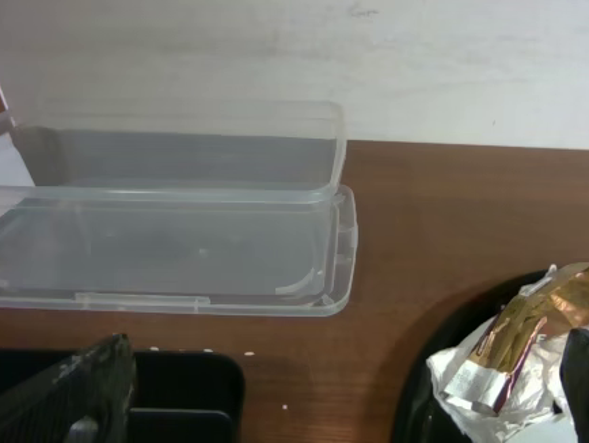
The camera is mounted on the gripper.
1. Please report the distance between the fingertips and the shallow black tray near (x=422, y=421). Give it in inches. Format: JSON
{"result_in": 7.6}
